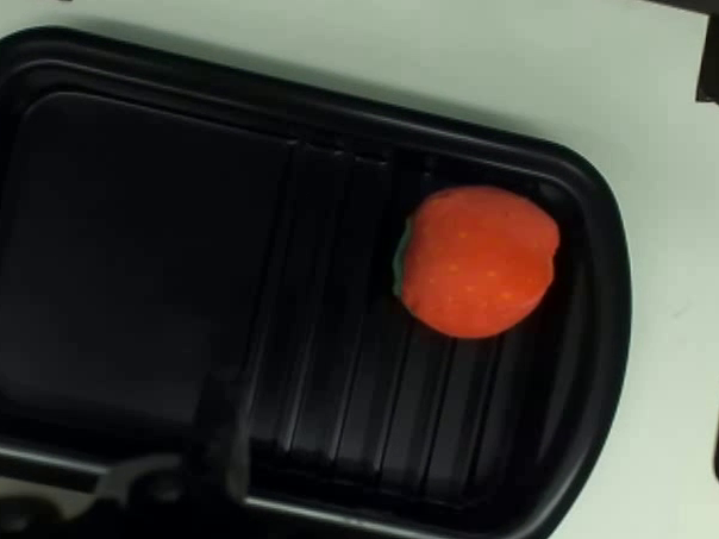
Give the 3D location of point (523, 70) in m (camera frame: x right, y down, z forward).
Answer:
(0.062, -0.076, 0.340)

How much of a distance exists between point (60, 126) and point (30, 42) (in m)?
0.036

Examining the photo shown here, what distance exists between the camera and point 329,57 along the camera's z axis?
1.091 feet

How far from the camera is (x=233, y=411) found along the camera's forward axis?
13.9 cm

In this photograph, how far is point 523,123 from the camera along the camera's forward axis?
0.339 metres

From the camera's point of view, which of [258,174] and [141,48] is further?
[258,174]

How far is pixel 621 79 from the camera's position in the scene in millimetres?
343

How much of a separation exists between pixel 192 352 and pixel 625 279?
0.522ft

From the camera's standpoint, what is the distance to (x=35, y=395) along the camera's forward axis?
12.59 inches

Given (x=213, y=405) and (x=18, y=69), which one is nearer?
(x=213, y=405)

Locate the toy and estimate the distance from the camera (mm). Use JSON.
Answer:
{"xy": [479, 262], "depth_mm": 280}

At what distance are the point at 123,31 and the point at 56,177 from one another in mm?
61

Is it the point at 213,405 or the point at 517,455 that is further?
the point at 517,455

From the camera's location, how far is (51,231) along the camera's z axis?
1.052ft

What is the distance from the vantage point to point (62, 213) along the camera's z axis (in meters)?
0.321

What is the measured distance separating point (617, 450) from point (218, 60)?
21.3 cm

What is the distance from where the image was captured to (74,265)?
0.321 meters

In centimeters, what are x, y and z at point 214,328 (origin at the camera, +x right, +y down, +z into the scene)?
(-5.5, 2.2, 32.6)
